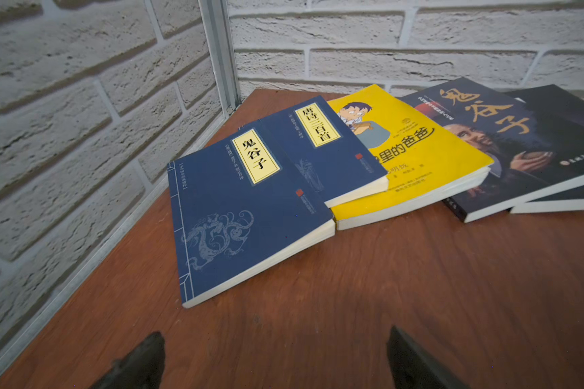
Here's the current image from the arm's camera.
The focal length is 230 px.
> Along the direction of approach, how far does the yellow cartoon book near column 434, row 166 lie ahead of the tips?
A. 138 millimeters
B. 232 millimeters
A
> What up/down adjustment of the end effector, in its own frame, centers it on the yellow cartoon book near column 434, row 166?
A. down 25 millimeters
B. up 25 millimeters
B
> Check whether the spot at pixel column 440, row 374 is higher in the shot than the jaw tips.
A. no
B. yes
A
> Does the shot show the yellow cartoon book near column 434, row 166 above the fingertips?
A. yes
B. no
A
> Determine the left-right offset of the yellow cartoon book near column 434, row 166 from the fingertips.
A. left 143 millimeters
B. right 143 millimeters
B
